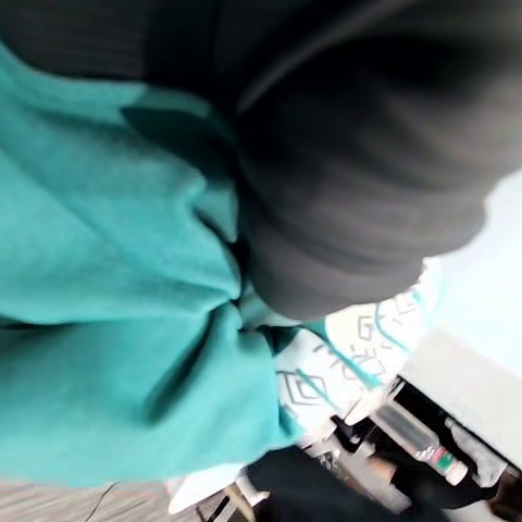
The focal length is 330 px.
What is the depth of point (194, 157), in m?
0.08
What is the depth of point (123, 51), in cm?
6.9
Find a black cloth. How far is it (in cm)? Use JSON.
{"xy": [380, 114], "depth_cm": 6.2}
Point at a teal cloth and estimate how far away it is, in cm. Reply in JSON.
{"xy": [69, 234], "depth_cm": 7.5}
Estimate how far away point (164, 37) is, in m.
0.07
